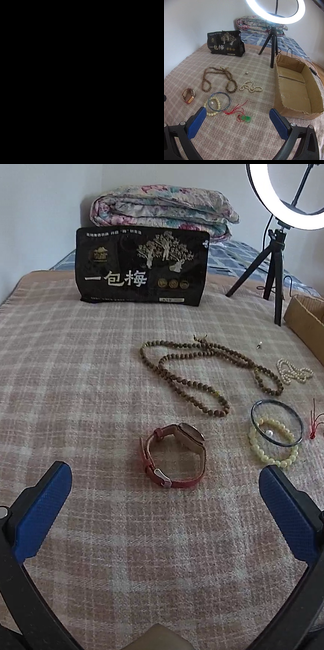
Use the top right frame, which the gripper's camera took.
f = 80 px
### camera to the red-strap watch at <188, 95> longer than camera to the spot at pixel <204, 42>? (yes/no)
No

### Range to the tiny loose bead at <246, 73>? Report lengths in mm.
306

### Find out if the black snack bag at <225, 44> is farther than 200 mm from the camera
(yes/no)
Yes

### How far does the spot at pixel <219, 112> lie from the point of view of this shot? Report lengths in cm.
19.2

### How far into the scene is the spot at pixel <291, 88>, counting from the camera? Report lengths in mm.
244

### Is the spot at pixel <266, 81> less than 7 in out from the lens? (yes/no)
No

